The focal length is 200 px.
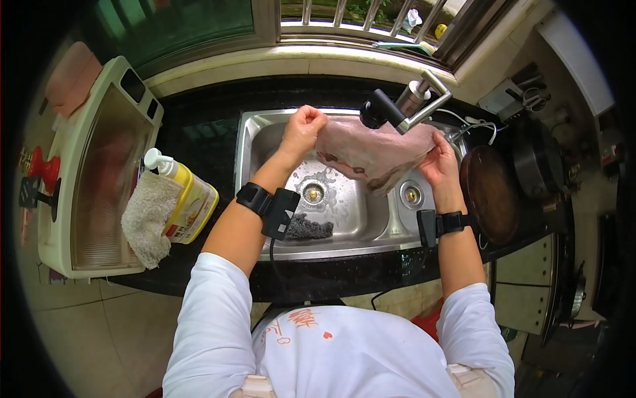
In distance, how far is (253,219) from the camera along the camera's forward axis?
0.902 ft

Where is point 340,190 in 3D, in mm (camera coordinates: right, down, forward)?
(59, -66, 702)

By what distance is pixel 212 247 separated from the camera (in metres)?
0.249

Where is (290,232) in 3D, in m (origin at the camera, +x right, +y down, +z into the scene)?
(-0.099, 0.068, 0.610)

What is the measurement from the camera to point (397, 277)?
0.464 metres

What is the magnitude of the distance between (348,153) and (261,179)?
208mm

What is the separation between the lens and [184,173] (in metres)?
0.274

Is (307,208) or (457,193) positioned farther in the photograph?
(307,208)

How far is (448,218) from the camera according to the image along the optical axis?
1.025 ft

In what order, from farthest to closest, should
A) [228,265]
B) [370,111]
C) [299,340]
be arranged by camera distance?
[370,111]
[228,265]
[299,340]

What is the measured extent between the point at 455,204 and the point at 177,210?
19.14 inches

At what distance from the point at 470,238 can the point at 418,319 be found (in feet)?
4.133

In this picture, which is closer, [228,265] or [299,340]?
[299,340]

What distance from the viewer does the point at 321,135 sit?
378mm

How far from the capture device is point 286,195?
27.2 cm

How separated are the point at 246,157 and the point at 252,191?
25.0 cm

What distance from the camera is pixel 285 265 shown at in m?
0.442

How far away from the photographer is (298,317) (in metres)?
0.248

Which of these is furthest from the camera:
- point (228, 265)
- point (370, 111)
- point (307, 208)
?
point (307, 208)

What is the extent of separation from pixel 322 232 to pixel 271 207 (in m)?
0.383

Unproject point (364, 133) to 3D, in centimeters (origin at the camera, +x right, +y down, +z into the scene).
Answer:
(7.8, -14.4, 36.0)

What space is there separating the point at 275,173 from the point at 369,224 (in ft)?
1.342
